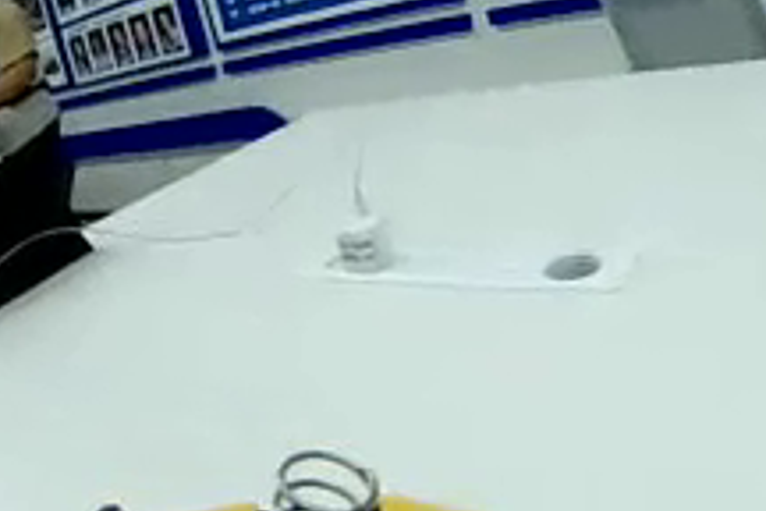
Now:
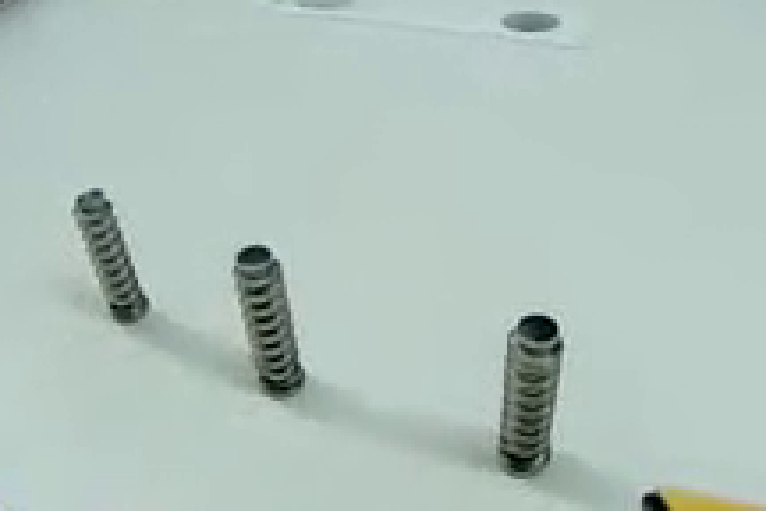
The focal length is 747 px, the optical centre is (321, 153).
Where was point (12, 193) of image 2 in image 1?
[65, 478]
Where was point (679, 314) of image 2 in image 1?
out of view
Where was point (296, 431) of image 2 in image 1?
out of view
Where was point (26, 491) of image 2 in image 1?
out of view
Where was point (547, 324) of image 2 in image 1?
out of view
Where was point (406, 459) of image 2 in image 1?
out of view
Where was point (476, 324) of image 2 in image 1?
out of view
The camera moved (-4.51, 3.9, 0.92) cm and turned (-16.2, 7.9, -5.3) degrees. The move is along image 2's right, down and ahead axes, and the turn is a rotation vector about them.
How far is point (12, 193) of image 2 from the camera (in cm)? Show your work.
Same point in image 1: (65, 478)
Lens distortion: too large to triangulate
Depth ≈ 40.0 cm
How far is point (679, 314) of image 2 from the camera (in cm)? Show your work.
Same point in image 1: out of view, so can't triangulate
Depth ≈ 25.5 cm
